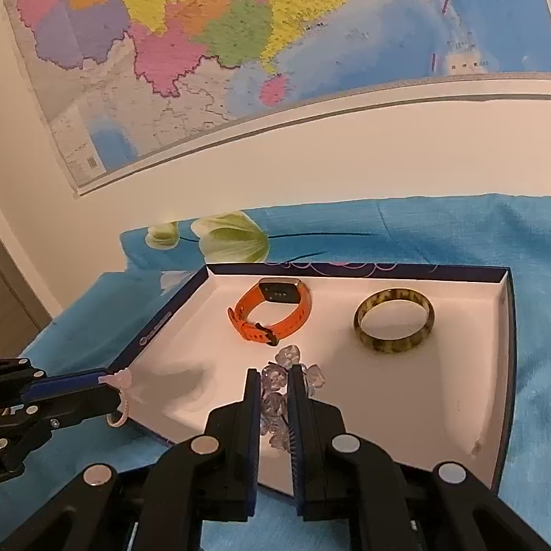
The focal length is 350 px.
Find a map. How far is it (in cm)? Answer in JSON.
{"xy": [161, 25], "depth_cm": 29.6}
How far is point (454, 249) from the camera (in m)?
0.285
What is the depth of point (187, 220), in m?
0.488
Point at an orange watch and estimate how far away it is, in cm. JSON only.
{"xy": [270, 289], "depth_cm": 31.0}
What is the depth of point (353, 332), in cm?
25.7
